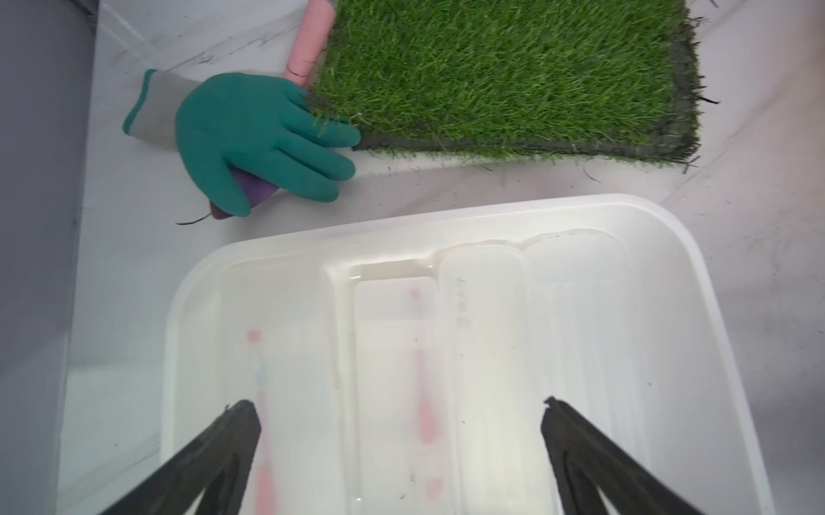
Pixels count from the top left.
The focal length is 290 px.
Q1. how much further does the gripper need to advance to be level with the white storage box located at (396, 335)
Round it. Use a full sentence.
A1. The along-axis distance from the fingertips to the white storage box located at (396, 335) works out to 11cm.

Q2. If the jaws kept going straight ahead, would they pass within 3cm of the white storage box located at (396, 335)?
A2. nope

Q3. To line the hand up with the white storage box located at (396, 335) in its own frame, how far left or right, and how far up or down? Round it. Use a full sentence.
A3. The sideways and vertical offset from the gripper's axis to the white storage box located at (396, 335) is 1cm to the left and 7cm down.

